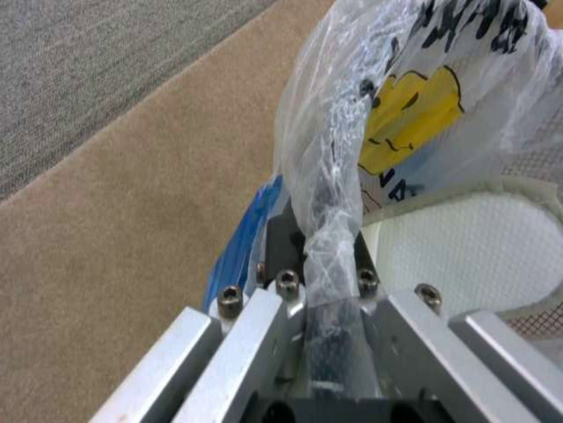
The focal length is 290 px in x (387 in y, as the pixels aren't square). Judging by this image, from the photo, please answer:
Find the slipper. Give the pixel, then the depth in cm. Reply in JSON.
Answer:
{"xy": [469, 247], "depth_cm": 19.0}

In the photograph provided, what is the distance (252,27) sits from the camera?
61.3cm

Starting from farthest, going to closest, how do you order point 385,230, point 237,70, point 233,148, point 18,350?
point 237,70 > point 233,148 > point 18,350 > point 385,230

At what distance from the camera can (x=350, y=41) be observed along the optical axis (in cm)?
11.5

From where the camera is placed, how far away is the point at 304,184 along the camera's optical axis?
11.3 centimetres

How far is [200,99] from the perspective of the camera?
0.517 meters

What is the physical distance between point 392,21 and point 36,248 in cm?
45.8

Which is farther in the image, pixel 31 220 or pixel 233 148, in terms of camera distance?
pixel 233 148

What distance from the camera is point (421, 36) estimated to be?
133 mm

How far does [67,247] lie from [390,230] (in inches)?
16.09

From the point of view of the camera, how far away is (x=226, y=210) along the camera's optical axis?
465 mm

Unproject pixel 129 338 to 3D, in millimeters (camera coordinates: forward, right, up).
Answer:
(370, -201, -123)

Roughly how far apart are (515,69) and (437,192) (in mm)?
72

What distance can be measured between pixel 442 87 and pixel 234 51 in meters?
0.498

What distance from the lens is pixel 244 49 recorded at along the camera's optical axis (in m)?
0.586

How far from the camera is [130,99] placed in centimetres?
48.0

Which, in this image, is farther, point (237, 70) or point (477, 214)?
point (237, 70)

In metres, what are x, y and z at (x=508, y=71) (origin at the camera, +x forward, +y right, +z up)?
(0.146, 0.117, 0.055)
